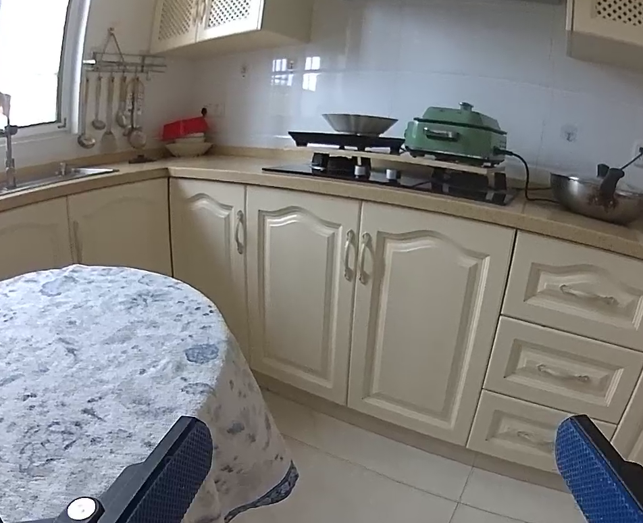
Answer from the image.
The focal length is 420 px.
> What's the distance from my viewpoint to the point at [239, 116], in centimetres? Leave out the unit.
199.2
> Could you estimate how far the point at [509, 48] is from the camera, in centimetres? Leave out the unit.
126.6
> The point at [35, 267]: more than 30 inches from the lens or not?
Yes
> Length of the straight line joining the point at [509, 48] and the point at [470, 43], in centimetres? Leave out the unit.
15.0
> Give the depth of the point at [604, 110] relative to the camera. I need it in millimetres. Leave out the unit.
1131
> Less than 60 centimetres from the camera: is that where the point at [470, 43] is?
No
